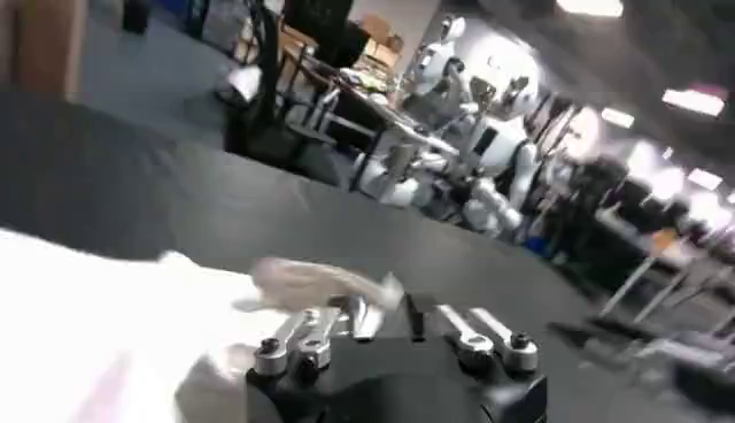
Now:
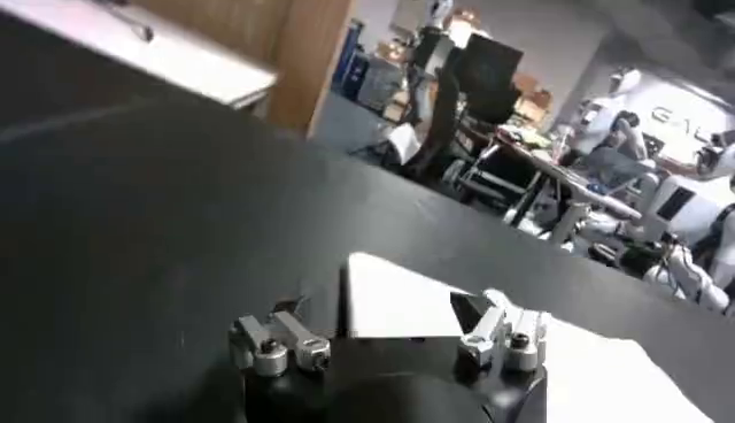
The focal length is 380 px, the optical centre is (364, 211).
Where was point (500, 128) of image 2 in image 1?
[342, 71]
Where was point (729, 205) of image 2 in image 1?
[521, 141]
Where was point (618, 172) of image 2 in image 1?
[442, 115]
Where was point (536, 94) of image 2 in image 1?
[389, 39]
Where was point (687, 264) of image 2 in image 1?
[490, 194]
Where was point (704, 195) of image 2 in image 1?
[505, 134]
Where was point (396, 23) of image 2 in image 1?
out of view
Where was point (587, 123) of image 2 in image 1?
[423, 68]
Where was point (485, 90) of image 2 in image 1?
[320, 31]
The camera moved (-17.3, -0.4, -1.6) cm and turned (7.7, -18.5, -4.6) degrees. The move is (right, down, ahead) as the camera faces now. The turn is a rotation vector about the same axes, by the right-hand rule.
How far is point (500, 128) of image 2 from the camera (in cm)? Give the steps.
Match in image 1: (342, 71)
Lens distortion: small
Corrected for the turn = (342, 71) rotated by (-7.7, 18.5, 4.6) degrees = (475, 126)
Disparity in x = 475 - 500 = -25 px
Pixels from centre = 475 - 364 = 111 px
Depth = (focal length * move right - pixels from centre * move ahead) / disparity = (380 * (-17.3) - 111 * (-1.6)) / (-25) = (-6574 - (-177.6)) / (-25) = -6396.4 / (-25) = 255.9 cm
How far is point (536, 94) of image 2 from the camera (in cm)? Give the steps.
Match in image 1: (389, 39)
Lens distortion: small
Corrected for the turn = (389, 39) rotated by (-7.7, 18.5, 4.6) degrees = (527, 94)
Disparity in x = 527 - 536 = -9 px, too small to triangulate
Estimated depth ~ 640.7 cm
